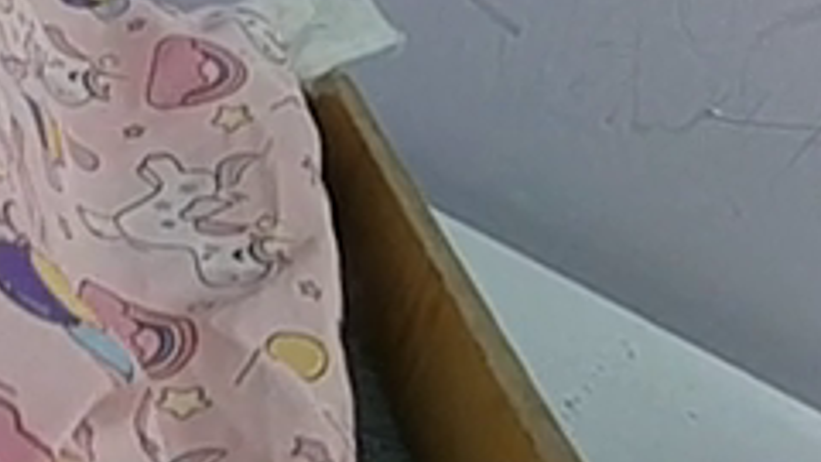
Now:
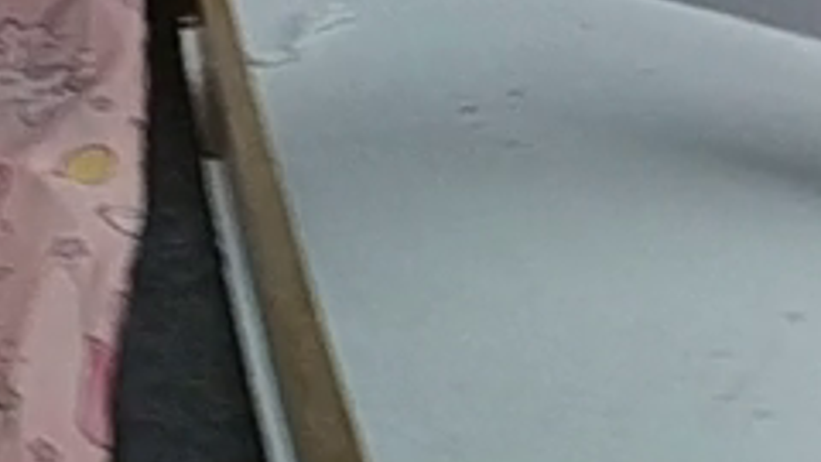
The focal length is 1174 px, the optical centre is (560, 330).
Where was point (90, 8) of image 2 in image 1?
[278, 178]
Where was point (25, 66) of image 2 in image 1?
[190, 214]
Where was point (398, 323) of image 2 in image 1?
out of view
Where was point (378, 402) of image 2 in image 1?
out of view
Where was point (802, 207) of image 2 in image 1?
out of view
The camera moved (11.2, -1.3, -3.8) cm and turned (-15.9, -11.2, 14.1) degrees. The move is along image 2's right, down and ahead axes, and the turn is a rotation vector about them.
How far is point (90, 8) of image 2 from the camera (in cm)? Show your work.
Same point in image 1: (278, 178)
Lens distortion: too large to triangulate
Depth: about 34.1 cm
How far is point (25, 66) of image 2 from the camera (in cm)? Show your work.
Same point in image 1: (190, 214)
Lens distortion: too large to triangulate
Depth: about 33.1 cm
